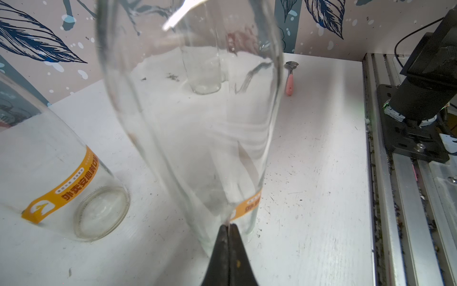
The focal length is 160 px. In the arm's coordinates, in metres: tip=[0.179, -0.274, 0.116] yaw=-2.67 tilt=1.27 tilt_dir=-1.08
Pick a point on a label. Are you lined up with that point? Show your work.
Label: at (65, 192)
Where the gripper would land if lowered vertically: (235, 269)
Offset right in the picture ≈ -0.145 m
Offset up in the picture ≈ 0.039 m
Picture right, in the arm's axes = (cos(yaw), sin(yaw)) = (cos(-2.67), sin(-2.67)) = (-0.891, -0.454)
Picture up, in the arm's axes = (-sin(yaw), cos(yaw)) = (0.454, -0.891)
Move = offset right · picture right + offset up · picture up = -0.145 · (-0.891, -0.454) + 0.039 · (0.454, -0.891) = (0.147, 0.031) m
Target = tip + move = (0.179, -0.274) + (0.147, 0.031) = (0.326, -0.243) m
Length of the move = √(0.147² + 0.031²) = 0.150 m
Lined up (within 0.02 m)? 0.150 ≥ 0.02, so no
